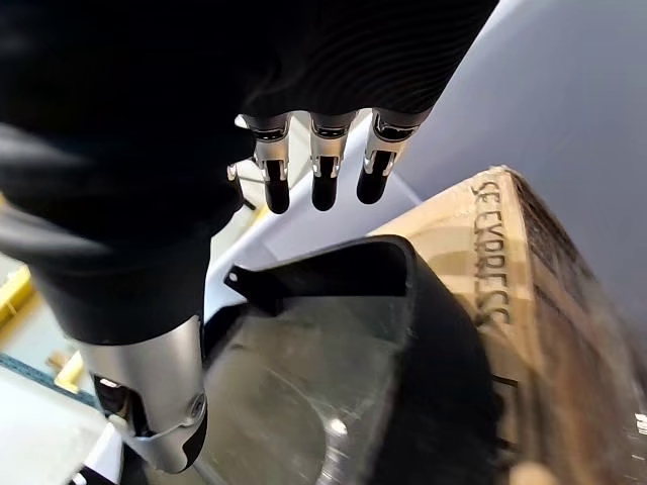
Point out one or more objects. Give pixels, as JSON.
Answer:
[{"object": "brown cardboard box", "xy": [536, 294]}]

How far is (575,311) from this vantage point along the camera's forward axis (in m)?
0.14

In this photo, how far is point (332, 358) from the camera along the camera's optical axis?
0.535ft

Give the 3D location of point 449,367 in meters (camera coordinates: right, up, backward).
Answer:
(0.042, -0.033, -0.095)

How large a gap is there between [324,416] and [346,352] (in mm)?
31

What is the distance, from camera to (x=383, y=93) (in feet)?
0.27

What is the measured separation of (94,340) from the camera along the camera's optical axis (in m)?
0.07

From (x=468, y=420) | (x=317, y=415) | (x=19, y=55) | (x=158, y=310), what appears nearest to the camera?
(x=19, y=55)

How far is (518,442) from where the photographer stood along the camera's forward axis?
0.09 meters

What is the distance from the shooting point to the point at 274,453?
0.15 metres

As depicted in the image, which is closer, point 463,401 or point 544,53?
point 463,401

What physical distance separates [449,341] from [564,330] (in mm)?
58

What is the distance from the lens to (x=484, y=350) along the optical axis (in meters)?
0.11

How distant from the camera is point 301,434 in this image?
14.7cm

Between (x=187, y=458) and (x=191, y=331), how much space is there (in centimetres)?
4.7

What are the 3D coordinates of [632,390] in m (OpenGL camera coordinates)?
(0.154, -0.064, -0.149)

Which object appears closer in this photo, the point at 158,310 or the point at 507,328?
the point at 158,310
